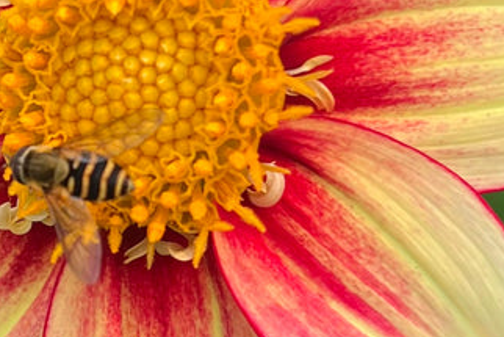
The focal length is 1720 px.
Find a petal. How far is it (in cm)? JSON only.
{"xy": [495, 41], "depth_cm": 14.8}
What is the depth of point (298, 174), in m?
0.16
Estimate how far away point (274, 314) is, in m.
0.15
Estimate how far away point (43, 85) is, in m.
0.15
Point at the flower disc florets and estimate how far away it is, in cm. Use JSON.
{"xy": [144, 76], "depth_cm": 15.5}
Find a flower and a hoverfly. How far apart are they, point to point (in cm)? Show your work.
Flower: pixel (191, 54), depth ≈ 15.5 cm
Hoverfly: pixel (82, 185), depth ≈ 14.8 cm
Gap in the image plane ≈ 1.5 cm
Depth gap = 15.5 − 14.8 = 0.7 cm
Distance = √(gap in the image plane² + depth gap²) = √(1.5² + 0.7²) = 1.7 cm
